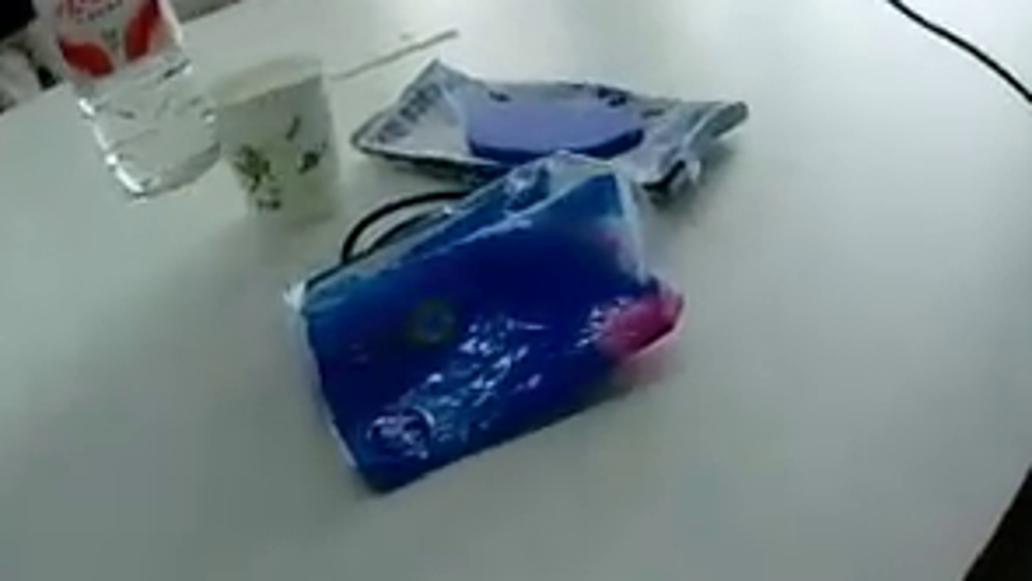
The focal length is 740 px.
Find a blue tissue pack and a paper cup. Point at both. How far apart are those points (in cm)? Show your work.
Blue tissue pack: pixel (484, 327), depth ≈ 26.6 cm
Paper cup: pixel (274, 120), depth ≈ 35.8 cm
Offset across the image ≈ 14.9 cm
Depth offset = 35.8 - 26.6 = 9.2 cm
Straight-line distance = √(offset across the image² + depth offset²) = √(14.9² + 9.2²) = 17.5 cm
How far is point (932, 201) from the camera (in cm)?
30.4
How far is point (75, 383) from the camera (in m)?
0.334
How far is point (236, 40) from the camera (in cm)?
84.2
